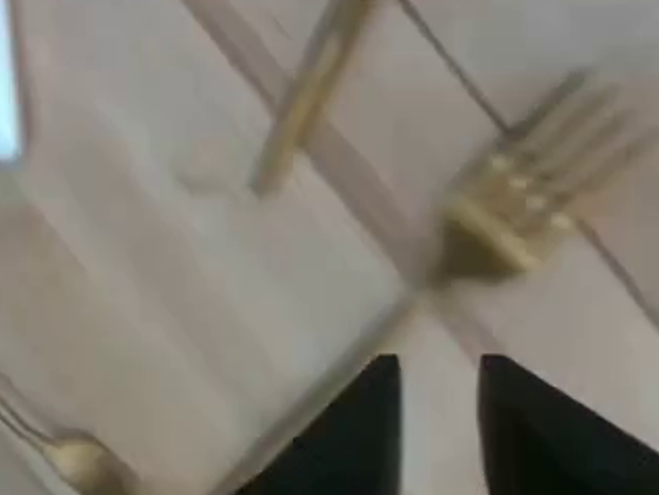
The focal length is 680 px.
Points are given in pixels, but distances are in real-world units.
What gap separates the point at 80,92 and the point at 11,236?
0.060 metres

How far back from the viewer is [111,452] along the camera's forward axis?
0.245 metres

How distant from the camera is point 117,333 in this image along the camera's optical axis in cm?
22.7

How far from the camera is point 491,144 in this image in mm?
157

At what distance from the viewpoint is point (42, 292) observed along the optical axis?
236mm

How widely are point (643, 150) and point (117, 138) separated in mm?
143

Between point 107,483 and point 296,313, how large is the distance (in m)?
0.112

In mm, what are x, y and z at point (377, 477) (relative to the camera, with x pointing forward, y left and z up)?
(66, -5, -23)

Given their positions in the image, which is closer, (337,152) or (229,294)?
(337,152)

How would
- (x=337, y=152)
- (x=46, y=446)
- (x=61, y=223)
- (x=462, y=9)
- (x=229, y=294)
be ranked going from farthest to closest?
(x=46, y=446) > (x=61, y=223) > (x=229, y=294) > (x=337, y=152) > (x=462, y=9)

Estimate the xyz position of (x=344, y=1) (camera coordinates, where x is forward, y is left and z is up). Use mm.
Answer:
(163, -4, 58)

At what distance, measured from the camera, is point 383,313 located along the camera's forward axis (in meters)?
0.182

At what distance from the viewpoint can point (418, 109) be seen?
16.3 centimetres

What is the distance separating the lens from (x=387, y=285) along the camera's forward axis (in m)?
0.180

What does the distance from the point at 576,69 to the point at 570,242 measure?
0.039 metres

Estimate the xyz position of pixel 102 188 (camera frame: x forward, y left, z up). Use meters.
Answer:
(0.211, 0.068, 0.018)

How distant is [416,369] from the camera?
7.20 inches

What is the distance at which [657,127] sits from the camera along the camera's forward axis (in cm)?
14.1

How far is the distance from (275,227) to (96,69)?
0.069 m

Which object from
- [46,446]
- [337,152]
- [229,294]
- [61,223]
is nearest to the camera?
[337,152]

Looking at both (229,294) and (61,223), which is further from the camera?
(61,223)

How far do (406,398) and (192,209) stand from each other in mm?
82

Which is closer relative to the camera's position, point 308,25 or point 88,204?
point 308,25
